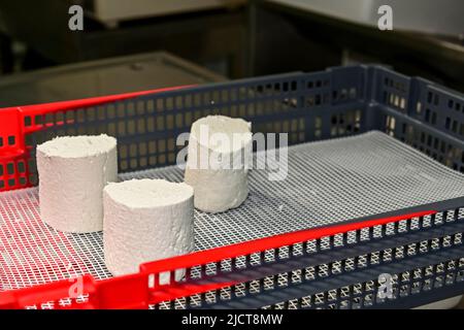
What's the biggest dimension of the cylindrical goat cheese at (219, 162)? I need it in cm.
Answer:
I'd say 9.9 cm.
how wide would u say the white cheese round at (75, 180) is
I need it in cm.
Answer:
Approximately 7.7 cm.
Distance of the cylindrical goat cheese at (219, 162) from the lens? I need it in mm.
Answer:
The cylindrical goat cheese at (219, 162) sits about 1097 mm away.
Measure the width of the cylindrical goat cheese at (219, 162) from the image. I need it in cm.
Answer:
Somewhere near 6.4 cm.
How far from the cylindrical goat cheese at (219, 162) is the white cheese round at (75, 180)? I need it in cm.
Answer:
I'd say 14.6 cm.
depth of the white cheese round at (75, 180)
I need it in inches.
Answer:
Looks like 41.8 in.
